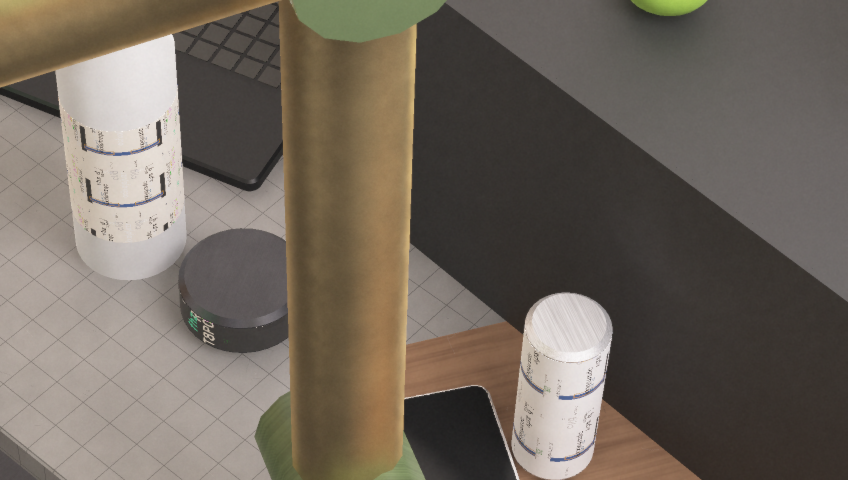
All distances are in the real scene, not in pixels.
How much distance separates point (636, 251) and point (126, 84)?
331 mm

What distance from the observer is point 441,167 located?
156.5cm

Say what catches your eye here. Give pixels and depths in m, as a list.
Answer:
- can (560, 385): 1.448 m

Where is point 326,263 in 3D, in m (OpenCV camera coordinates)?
(-0.048, 0.011, 1.171)

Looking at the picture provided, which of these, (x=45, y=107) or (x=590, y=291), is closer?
(x=590, y=291)

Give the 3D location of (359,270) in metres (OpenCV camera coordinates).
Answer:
(-0.032, 0.015, 1.174)

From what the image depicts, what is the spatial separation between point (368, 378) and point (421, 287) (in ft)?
1.267

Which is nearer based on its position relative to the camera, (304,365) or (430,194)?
(304,365)

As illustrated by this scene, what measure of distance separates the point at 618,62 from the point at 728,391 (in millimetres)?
212

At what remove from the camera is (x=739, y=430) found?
1.470 m

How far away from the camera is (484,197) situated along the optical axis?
5.069 ft

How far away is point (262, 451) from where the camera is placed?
54.11 inches

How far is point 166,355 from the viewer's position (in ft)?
5.200

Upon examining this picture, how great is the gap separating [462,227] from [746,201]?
276 mm

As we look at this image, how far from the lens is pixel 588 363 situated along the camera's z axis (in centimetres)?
143.5

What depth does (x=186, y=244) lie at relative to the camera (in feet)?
5.400

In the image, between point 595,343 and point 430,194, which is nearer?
point 595,343

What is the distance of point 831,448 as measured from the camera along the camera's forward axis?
1407 millimetres
